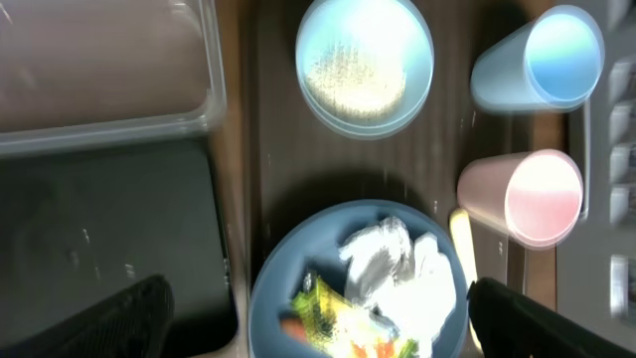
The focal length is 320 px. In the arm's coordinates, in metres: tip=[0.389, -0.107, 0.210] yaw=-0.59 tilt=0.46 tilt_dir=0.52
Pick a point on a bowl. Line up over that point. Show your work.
Bowl: pixel (310, 244)
Spot straight below the gripper: (269, 204)
Offset right in the picture: about 0.036 m
Offset up in the picture: about -0.036 m
Picture right, in the arm's axes = (cos(yaw), sin(yaw)) = (cos(-0.59), sin(-0.59)) = (0.831, -0.556)
Picture up, in the arm's axes = (-sin(yaw), cos(yaw)) = (0.556, 0.831)
Move = offset right * picture right + offset up * picture up = 0.036 * (0.831, -0.556) + (-0.036) * (0.556, 0.831) = (0.010, -0.050) m
Target = tip + move = (0.389, -0.107) + (0.010, -0.050) = (0.399, -0.157) m
Length of the move = sqrt(0.010^2 + (-0.050)^2) = 0.051 m
Lined up before the move (within 0.02 m)? 0.051 >= 0.02, so no
